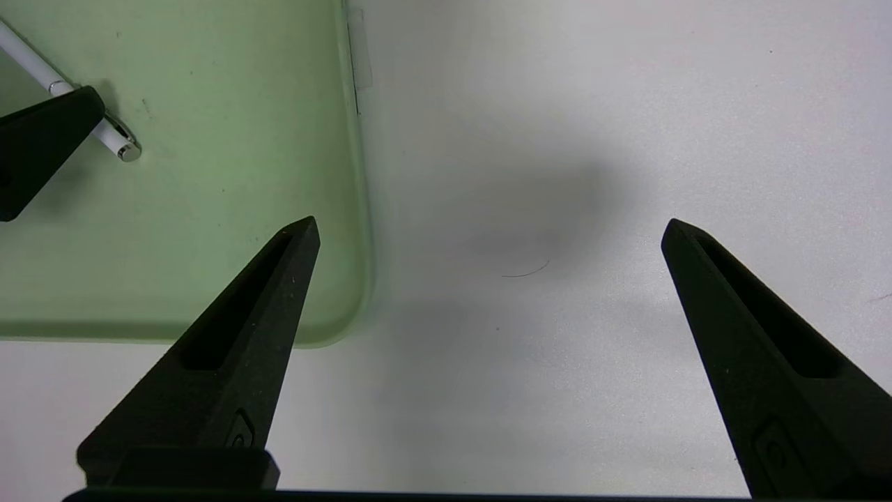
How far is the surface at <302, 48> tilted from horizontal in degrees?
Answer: 1 degree
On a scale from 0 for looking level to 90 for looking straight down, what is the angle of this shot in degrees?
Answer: 74 degrees
